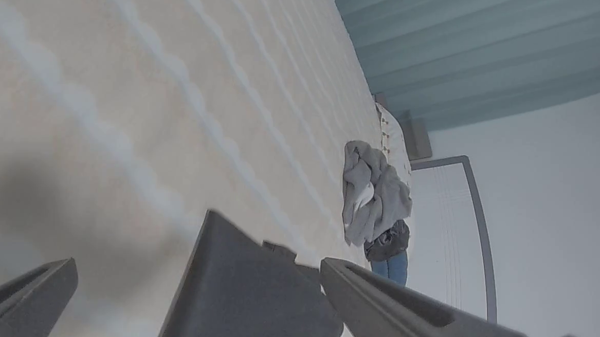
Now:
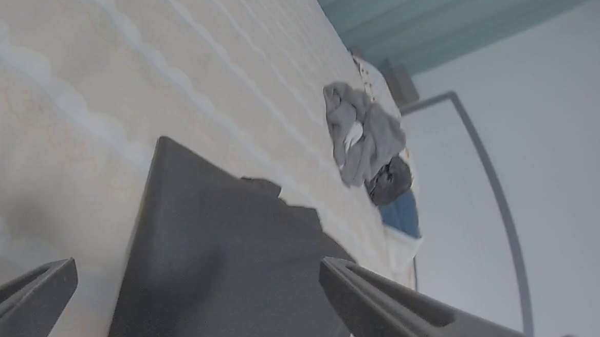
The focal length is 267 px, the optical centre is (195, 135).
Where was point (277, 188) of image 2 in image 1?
[293, 254]
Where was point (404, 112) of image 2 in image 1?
[414, 168]
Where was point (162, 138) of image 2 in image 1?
[211, 211]
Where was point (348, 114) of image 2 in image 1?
[364, 175]
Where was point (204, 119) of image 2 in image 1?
[245, 188]
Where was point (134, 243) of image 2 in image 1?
[180, 302]
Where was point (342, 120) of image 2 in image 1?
[357, 180]
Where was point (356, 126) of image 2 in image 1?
[368, 188]
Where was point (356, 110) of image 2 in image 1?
[371, 171]
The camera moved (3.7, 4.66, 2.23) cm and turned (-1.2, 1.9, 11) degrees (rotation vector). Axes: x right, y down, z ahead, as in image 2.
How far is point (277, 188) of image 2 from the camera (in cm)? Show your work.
Same point in image 1: (293, 254)
Lens distortion: too large to triangulate
Depth by eye ≈ 23.8 cm
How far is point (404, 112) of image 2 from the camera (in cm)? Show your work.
Same point in image 1: (414, 168)
Lens distortion: too large to triangulate
Depth by eye ≈ 126.1 cm
